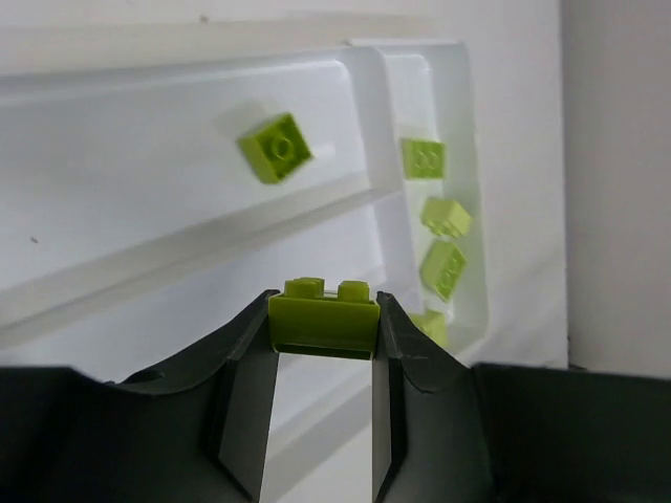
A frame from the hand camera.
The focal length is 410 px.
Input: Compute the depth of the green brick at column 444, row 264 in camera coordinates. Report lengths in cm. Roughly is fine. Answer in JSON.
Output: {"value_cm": 37}
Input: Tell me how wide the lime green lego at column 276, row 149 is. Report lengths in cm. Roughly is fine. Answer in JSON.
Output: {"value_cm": 4}
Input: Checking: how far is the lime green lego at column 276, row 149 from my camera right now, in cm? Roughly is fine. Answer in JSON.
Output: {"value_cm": 25}
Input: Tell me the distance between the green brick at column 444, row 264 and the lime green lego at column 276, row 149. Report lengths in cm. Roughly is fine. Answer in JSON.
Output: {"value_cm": 19}
